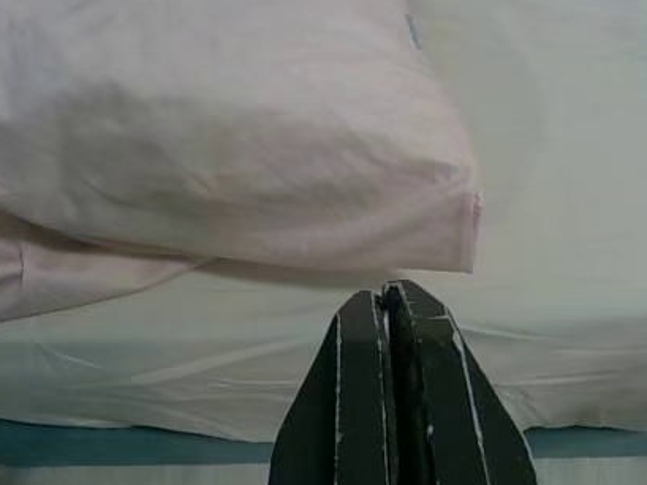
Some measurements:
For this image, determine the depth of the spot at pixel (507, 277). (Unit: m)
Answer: Roughly 0.390 m
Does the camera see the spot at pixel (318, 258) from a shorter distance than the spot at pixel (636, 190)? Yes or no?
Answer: Yes
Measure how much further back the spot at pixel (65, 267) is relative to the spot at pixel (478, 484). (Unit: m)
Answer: Roughly 0.305 m
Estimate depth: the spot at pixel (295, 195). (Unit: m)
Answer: Roughly 0.324 m
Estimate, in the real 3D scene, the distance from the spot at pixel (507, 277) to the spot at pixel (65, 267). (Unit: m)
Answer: Roughly 0.263 m
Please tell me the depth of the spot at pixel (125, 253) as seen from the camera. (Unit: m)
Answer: Roughly 0.379 m
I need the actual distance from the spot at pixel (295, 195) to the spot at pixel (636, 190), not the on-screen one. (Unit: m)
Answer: Roughly 0.239 m
